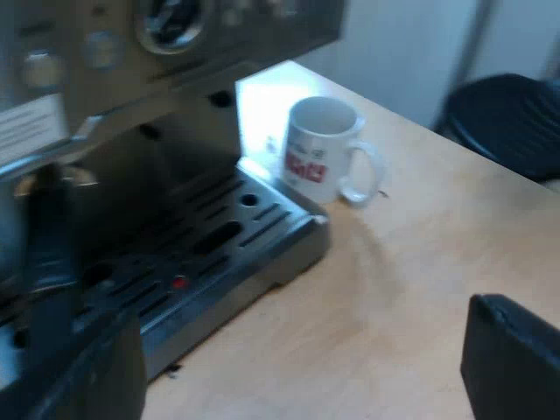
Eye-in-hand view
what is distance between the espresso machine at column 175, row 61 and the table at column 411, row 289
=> 13 inches
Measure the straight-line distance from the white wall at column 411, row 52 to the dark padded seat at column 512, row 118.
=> 14 inches
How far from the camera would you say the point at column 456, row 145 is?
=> 28 inches
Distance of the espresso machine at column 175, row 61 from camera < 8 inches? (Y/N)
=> N
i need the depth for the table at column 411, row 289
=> 20 inches
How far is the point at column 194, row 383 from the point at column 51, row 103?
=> 10 inches
